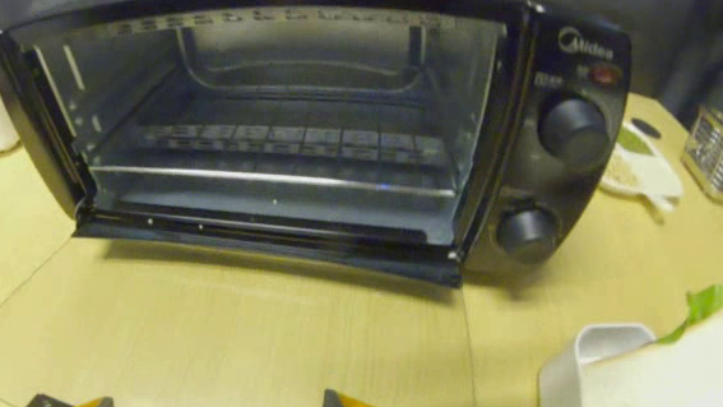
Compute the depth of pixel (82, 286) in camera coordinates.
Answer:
0.231m
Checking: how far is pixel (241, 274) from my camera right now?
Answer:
0.254m
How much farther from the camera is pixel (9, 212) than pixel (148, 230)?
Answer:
0.042m
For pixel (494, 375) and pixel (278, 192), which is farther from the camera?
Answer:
pixel (278, 192)
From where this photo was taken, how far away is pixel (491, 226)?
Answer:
0.220m
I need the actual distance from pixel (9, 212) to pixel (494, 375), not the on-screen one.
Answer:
0.421m
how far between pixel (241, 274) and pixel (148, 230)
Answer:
0.070m
